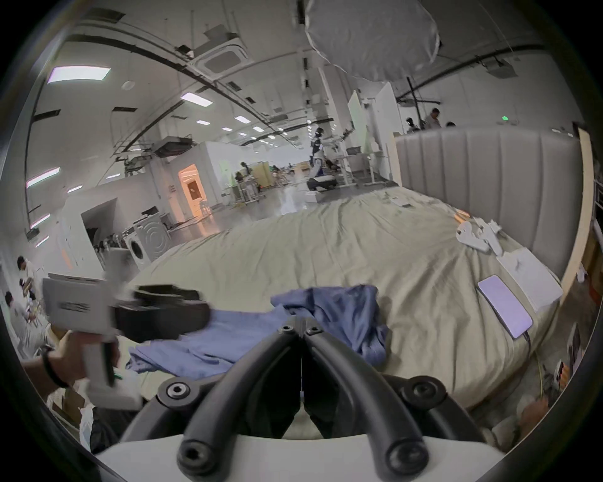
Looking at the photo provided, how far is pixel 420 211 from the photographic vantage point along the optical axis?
0.661 meters

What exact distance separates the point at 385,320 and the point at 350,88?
6850 millimetres

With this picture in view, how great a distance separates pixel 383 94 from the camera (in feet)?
6.810

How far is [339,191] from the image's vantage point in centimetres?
373.2

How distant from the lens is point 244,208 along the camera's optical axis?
17.057 feet

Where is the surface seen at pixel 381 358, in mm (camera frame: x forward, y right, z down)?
(219, 123, 181)

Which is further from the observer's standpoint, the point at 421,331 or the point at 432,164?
the point at 432,164

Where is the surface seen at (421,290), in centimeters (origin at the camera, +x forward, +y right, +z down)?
(32.2, 26.0, 10.7)

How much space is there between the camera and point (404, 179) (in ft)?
3.264

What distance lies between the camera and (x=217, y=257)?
798 mm

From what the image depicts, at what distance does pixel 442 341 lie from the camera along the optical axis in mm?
205

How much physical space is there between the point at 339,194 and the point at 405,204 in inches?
113.08

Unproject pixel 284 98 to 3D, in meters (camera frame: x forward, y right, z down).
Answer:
(6.257, -0.788, -6.345)

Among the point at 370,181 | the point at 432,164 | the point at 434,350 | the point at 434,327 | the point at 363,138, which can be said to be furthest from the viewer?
the point at 370,181

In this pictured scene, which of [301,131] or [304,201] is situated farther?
[301,131]

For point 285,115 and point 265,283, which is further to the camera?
point 285,115

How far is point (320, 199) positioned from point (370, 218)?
2.697m

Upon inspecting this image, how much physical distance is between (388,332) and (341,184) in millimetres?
4245

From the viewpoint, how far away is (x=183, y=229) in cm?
541.7

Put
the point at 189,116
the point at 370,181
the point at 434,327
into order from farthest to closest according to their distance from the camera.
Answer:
the point at 189,116 → the point at 370,181 → the point at 434,327

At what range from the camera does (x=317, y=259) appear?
563 mm

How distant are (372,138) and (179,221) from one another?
305.70 inches

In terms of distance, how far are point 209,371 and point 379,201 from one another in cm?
101.0
